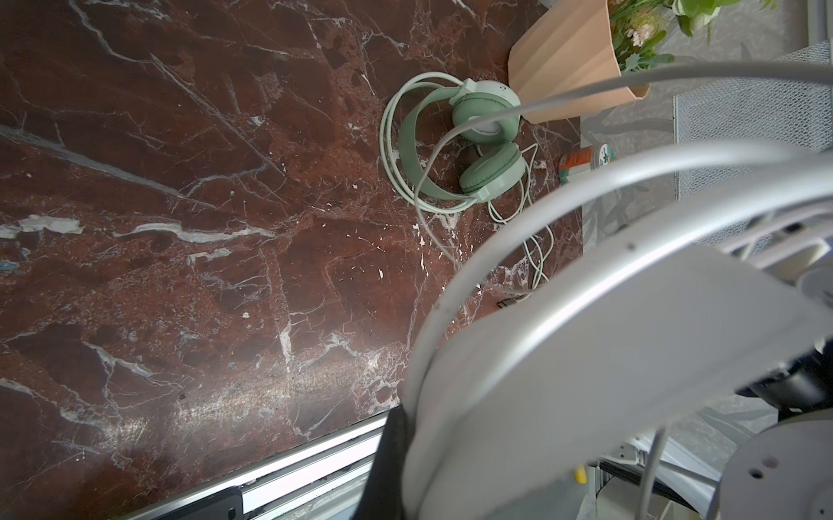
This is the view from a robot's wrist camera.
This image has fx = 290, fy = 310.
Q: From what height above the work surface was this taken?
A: 35.5 cm
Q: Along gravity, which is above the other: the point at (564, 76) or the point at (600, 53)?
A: the point at (600, 53)
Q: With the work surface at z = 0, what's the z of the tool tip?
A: 27.8 cm
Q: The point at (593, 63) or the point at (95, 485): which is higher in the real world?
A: the point at (593, 63)
